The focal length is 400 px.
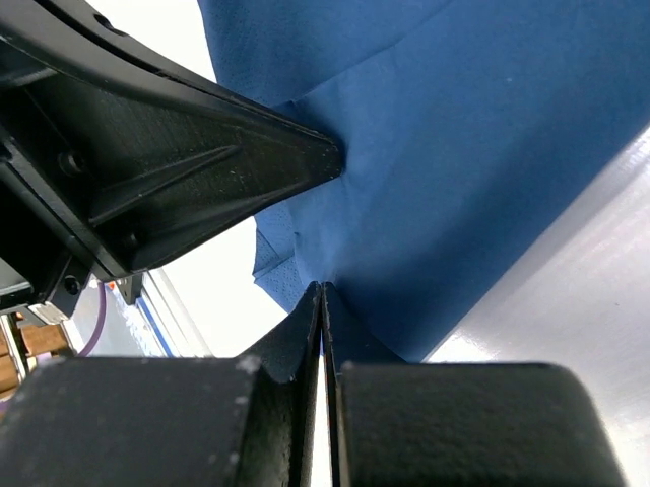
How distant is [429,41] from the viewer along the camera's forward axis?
0.338ft

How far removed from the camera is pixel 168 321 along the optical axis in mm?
333

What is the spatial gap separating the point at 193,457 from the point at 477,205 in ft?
0.317

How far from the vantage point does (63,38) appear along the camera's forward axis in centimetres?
9.7

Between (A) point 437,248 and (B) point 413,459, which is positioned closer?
(B) point 413,459

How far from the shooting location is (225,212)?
13.5cm

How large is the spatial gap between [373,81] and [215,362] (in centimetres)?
10.6

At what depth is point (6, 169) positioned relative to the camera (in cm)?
9.9

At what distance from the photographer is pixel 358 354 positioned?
0.270 feet

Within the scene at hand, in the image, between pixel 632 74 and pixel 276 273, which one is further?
pixel 276 273

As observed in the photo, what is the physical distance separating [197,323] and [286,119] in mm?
201

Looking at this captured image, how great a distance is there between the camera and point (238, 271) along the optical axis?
22.2cm

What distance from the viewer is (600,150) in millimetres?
85

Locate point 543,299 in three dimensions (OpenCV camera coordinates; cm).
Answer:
(5.7, 1.5, 10.4)

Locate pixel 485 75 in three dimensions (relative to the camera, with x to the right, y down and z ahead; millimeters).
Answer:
(39, -41, 96)

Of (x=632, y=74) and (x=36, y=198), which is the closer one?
(x=632, y=74)

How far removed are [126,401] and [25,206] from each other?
0.101m

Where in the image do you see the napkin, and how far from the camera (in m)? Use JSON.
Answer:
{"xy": [488, 151], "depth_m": 0.101}
